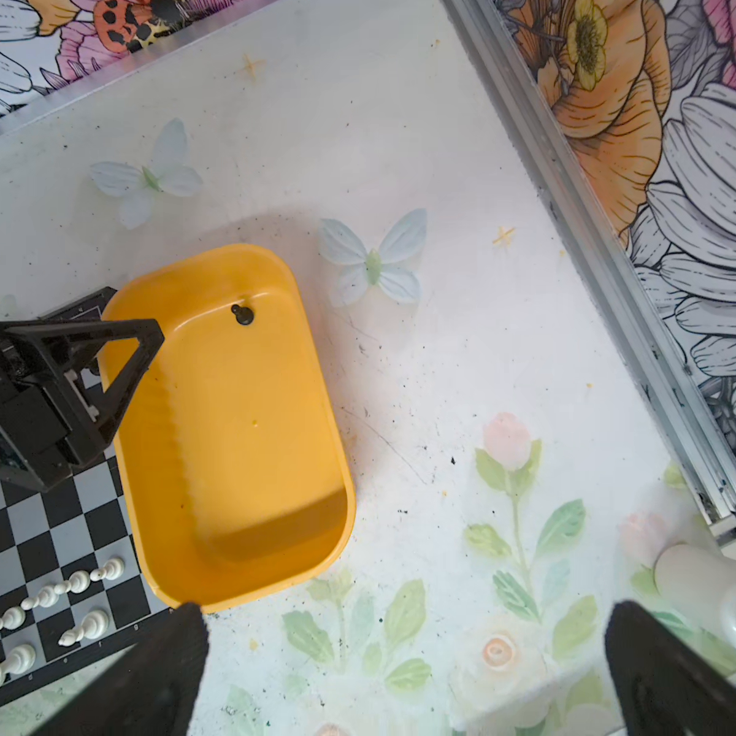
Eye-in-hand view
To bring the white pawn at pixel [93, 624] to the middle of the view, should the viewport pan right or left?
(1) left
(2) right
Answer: 1
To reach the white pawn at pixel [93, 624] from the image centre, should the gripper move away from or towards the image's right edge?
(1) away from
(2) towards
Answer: 1
